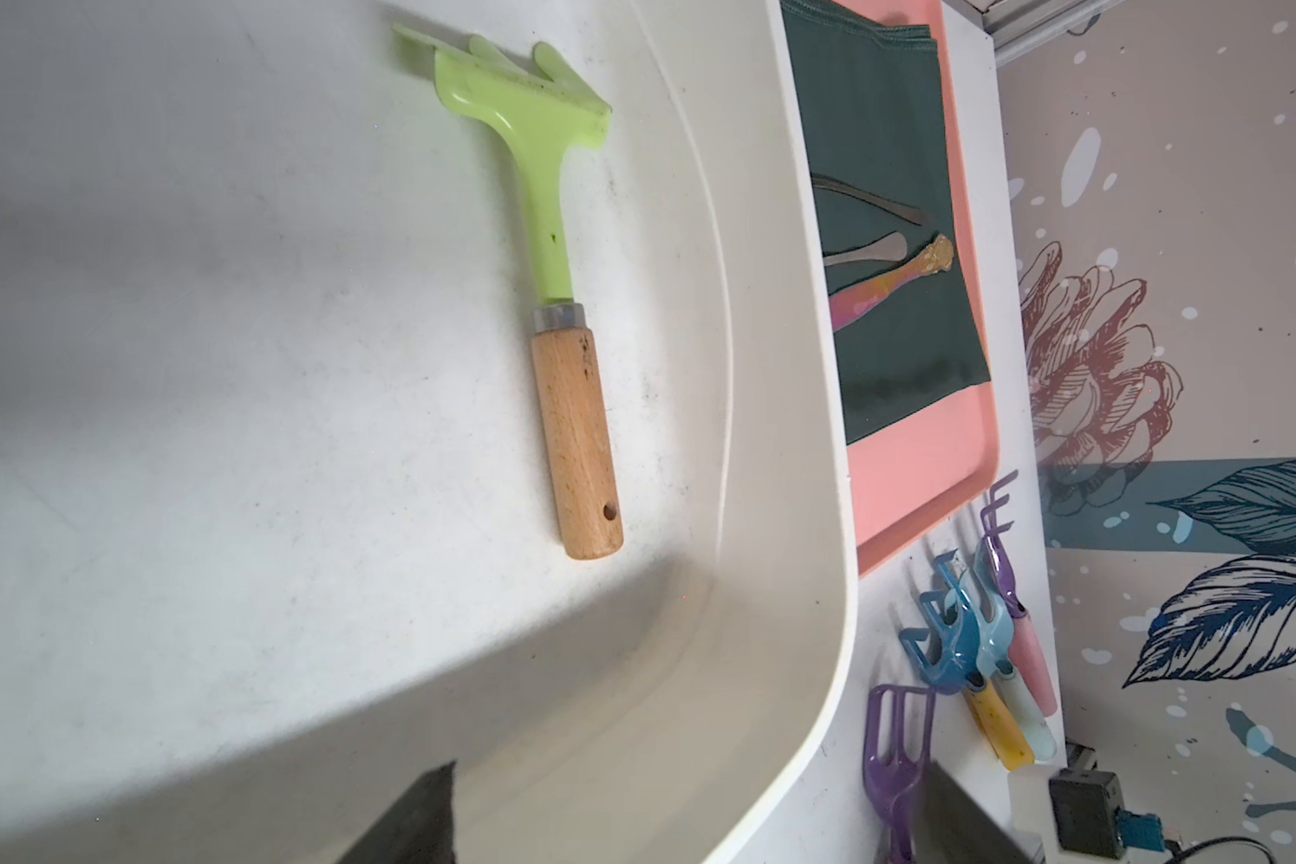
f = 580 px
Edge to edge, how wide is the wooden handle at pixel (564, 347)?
0.022 m
